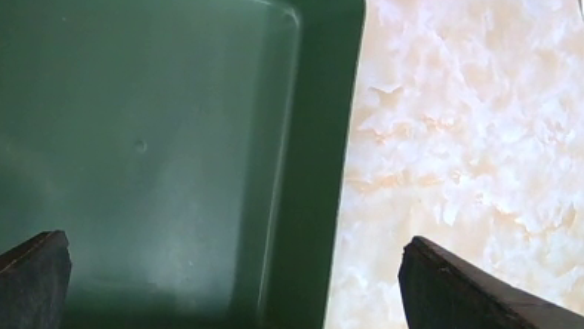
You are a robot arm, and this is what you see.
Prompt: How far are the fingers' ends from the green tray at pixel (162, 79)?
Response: 7.2 in

